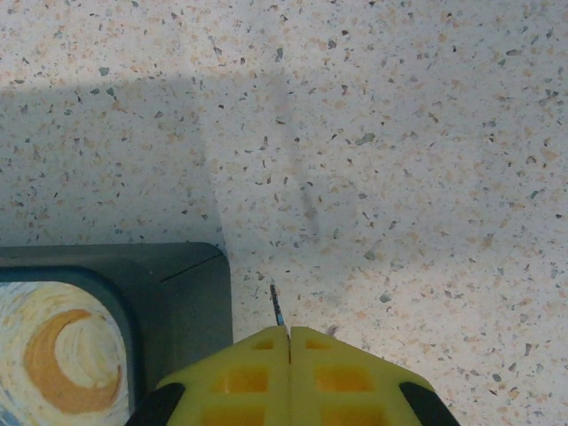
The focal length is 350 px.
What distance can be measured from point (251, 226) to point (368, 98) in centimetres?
6.6

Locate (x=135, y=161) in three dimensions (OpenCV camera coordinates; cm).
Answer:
(-6.1, -2.2, 14.0)

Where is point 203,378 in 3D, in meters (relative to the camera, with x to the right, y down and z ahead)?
(-0.016, 0.031, 0.066)

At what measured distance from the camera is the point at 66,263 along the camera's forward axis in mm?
74

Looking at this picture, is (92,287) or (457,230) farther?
(457,230)

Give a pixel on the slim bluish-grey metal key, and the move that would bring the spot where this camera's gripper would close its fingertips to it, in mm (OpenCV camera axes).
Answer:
(276,306), offset (-5, 0, 42)

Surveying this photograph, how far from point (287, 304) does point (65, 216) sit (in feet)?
0.325

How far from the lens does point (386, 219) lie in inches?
5.18

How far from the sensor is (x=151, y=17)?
0.138 meters

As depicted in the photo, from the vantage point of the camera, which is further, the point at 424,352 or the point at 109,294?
the point at 424,352

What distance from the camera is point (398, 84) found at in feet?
0.426

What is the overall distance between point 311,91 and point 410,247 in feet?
0.230

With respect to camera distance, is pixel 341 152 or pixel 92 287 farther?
pixel 341 152

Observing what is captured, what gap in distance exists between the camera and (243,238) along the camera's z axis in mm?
137

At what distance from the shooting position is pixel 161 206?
14.0 cm

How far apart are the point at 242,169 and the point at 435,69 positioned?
8.1 cm

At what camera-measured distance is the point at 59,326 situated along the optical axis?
2.77 inches

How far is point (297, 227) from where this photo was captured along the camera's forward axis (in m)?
0.135
